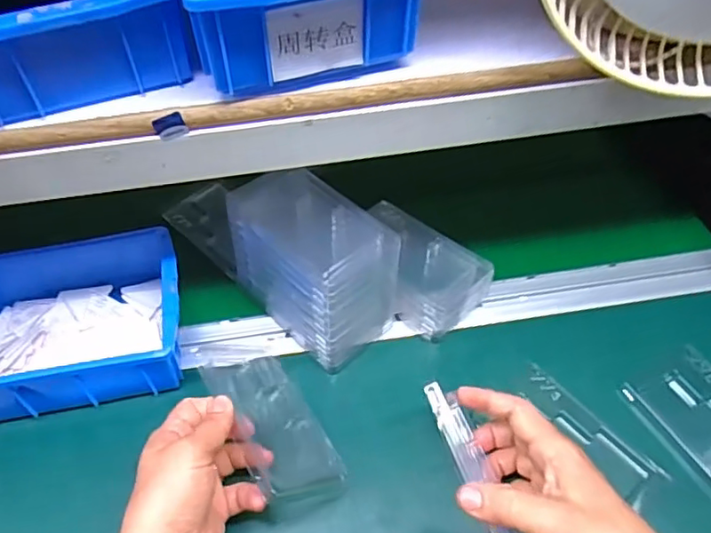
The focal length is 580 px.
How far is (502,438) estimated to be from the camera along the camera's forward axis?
424 mm

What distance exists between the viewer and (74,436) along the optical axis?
45.6cm

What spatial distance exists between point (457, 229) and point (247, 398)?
2.317 ft

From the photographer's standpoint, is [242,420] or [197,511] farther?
[242,420]

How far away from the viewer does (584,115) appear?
0.404m

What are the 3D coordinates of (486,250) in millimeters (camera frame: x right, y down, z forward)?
(233, -29, 1062)

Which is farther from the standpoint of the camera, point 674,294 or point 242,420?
point 674,294

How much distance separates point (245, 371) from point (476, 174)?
68.7 centimetres

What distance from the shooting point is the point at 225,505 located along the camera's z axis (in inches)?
15.06

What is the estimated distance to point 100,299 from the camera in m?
0.505

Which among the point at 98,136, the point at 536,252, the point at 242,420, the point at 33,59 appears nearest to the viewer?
the point at 33,59

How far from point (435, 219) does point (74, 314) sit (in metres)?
0.712

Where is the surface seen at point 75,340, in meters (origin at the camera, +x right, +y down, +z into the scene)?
(-0.233, 0.062, 0.470)

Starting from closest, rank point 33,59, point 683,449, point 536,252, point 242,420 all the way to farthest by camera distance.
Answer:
point 33,59
point 242,420
point 683,449
point 536,252

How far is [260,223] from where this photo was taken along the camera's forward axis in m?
0.477

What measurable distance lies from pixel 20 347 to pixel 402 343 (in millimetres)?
318

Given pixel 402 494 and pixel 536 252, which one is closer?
pixel 402 494

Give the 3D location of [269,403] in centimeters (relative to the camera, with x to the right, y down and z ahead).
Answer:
(-6.5, 10.4, 43.9)

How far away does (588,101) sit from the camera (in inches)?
15.75

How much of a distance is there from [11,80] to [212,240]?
266mm

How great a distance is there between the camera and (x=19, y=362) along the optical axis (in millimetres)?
449

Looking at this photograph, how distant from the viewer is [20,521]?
41.3 centimetres

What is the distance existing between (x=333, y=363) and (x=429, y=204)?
0.637 meters
